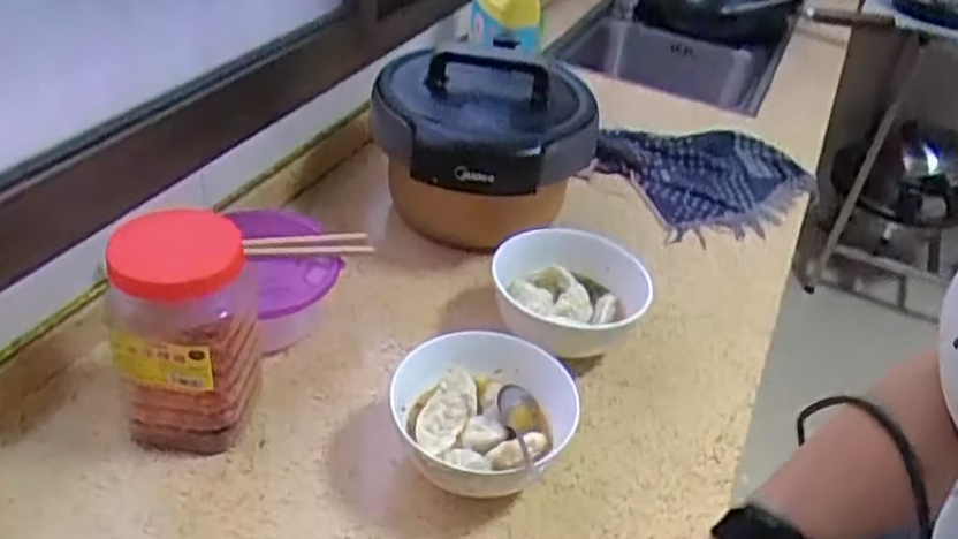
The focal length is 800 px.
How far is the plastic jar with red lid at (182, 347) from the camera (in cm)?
66.4
